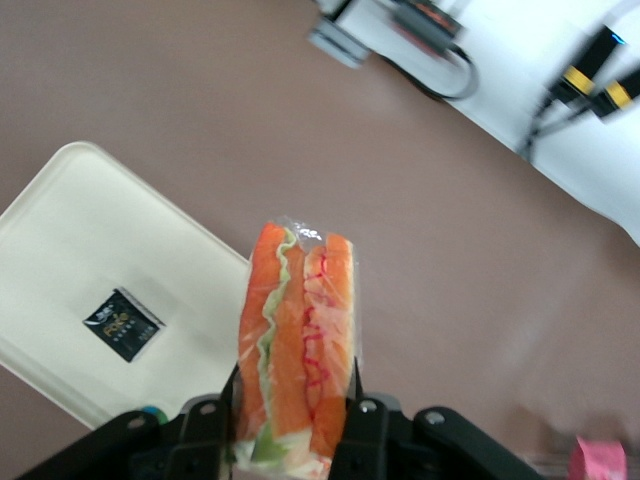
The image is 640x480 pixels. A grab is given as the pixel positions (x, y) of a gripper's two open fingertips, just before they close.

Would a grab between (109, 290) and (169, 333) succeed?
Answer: Yes

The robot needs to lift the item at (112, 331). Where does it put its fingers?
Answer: [[112, 355], [141, 287]]

